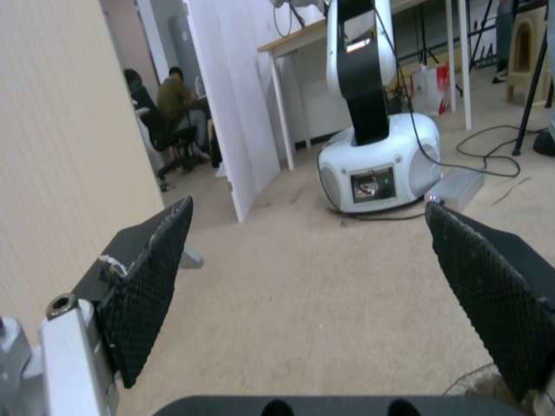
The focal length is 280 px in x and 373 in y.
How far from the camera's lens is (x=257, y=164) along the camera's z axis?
1991 millimetres

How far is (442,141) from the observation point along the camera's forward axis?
1676 mm

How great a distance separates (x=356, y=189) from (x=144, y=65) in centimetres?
383.3

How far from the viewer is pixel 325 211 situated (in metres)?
1.394

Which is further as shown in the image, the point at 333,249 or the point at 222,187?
the point at 222,187

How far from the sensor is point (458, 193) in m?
1.055

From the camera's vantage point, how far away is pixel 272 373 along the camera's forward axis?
719 mm

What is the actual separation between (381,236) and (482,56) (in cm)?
319.9

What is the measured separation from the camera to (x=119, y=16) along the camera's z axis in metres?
3.849

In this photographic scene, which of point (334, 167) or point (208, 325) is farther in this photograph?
point (334, 167)

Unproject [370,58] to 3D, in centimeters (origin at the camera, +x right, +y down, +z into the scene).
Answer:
(34.7, -42.3, 104.2)

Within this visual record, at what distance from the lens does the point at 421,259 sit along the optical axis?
0.887 metres

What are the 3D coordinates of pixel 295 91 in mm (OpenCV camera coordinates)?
(159, -791, 2482)

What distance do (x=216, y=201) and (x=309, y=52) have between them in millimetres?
1194

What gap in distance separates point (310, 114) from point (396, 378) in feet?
6.913

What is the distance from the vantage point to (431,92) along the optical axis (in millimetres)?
2135

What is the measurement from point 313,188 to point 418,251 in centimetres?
84.4

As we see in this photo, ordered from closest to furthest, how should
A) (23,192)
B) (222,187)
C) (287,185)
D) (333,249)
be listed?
(23,192) < (333,249) < (287,185) < (222,187)

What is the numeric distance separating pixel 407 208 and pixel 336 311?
559 mm

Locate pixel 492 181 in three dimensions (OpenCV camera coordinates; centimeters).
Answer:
(87.4, -9.0, 114.0)

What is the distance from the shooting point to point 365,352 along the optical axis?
0.680m

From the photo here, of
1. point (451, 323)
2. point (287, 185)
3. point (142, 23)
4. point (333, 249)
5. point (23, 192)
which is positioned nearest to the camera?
point (451, 323)

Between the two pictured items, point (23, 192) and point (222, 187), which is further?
point (222, 187)
